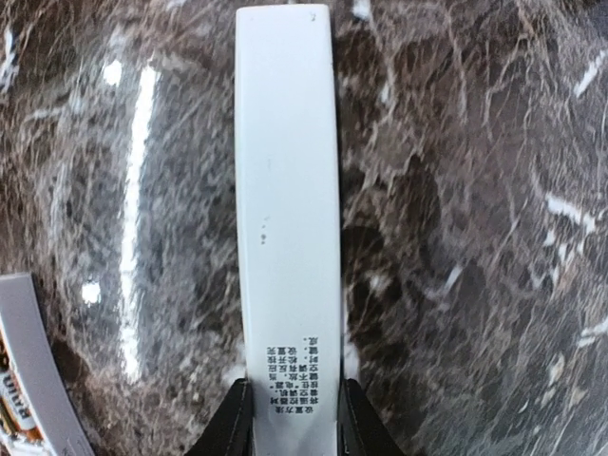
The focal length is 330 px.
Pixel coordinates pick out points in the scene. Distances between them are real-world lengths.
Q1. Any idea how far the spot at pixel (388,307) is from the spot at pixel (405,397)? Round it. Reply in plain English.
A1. Roughly 4 cm in a straight line.

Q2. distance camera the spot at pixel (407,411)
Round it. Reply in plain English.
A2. It's about 10 cm away.

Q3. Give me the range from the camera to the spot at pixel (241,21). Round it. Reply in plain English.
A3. 8 cm from the camera.

